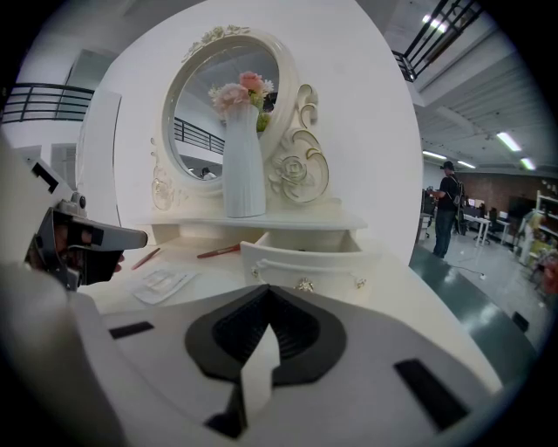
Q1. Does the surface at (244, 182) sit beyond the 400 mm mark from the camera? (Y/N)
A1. N.

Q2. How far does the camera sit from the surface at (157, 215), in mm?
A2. About 399 mm.

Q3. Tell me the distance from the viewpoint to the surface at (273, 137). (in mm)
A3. About 286 mm.

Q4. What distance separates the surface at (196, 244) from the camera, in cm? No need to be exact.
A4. About 35 cm.

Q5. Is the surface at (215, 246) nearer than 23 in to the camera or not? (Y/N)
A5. Y.

